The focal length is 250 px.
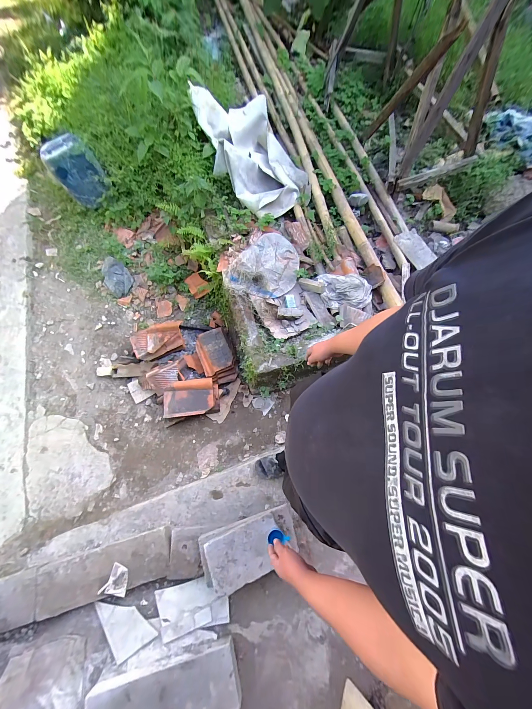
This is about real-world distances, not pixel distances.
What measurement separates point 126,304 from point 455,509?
1997 mm

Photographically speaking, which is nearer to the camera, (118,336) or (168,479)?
(168,479)

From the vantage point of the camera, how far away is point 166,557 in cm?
121.3

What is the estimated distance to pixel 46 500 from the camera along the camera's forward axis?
4.386 ft

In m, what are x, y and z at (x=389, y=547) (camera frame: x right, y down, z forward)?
(0.104, 0.163, 0.212)

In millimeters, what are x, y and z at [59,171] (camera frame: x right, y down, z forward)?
(-1340, -1193, 1635)

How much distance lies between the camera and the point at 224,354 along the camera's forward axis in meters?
1.583

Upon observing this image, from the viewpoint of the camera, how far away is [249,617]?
1.168m

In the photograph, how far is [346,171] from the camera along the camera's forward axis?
1.804 meters

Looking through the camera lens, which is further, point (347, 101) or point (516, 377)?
point (347, 101)

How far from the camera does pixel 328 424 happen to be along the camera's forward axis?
0.331 m

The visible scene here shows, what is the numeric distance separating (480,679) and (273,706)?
1.585 meters

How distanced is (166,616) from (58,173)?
2.593m

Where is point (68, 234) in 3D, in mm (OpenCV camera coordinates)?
(-1483, -905, 1888)

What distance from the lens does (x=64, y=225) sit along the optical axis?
1.901m

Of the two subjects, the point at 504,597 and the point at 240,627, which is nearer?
the point at 504,597

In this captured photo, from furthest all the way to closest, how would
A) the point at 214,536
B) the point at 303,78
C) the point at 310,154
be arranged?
the point at 303,78 > the point at 310,154 > the point at 214,536

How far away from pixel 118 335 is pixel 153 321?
10.08 inches

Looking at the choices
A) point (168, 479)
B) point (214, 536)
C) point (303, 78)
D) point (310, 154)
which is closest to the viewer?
point (214, 536)

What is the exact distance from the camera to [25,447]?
4.675 ft

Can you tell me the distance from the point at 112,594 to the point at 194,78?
2665 mm

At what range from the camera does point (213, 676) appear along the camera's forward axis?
1041mm

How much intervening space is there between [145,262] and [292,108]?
5.209 ft
